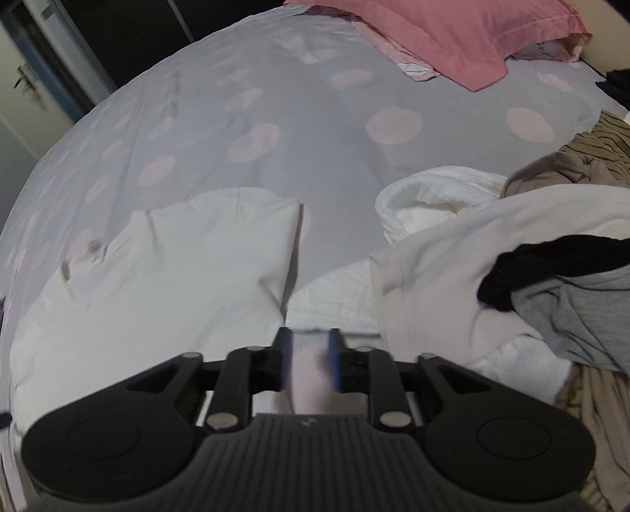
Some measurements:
camera depth of pixel (x=314, y=358) (centimeters) = 19.8
pixel (x=378, y=104) farther than pixel (x=327, y=383) by (centimeters) = 13.4
pixel (x=314, y=214) distance from lens (centimeters) = 26.0
